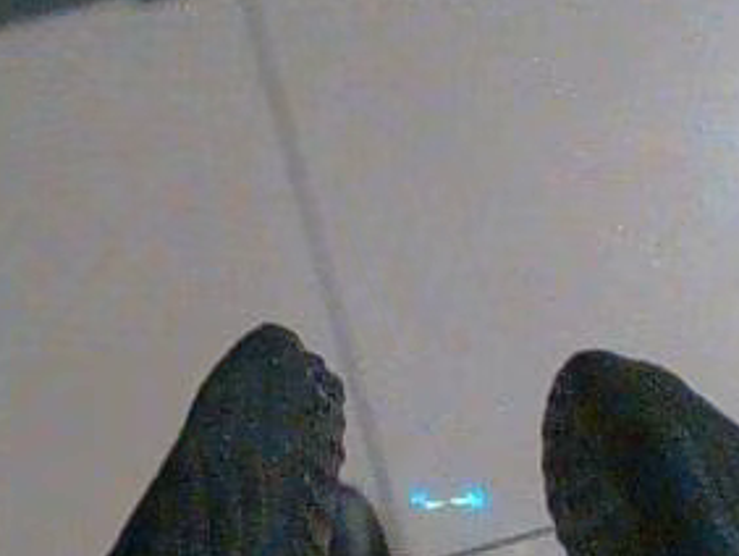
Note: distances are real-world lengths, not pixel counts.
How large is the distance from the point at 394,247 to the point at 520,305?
0.276 ft

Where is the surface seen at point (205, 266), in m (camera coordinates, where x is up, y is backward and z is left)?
(0.006, -0.654, 0.103)

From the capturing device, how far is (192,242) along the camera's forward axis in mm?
656

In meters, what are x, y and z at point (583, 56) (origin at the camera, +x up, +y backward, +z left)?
(0.135, -0.657, -0.131)

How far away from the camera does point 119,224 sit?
2.167ft

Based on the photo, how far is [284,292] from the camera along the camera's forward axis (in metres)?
0.65

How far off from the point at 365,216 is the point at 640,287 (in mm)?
173

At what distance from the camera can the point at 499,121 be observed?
654mm

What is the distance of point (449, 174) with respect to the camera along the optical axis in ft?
2.14

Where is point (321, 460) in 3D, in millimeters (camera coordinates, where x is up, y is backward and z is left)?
(-16, -91, 4)

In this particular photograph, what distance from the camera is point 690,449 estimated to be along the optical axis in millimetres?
78

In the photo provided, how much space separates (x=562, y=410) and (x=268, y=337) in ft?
0.09

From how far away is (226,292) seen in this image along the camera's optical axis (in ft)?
2.14

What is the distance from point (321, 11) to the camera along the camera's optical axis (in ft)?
2.19

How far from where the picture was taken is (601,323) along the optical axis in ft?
2.09
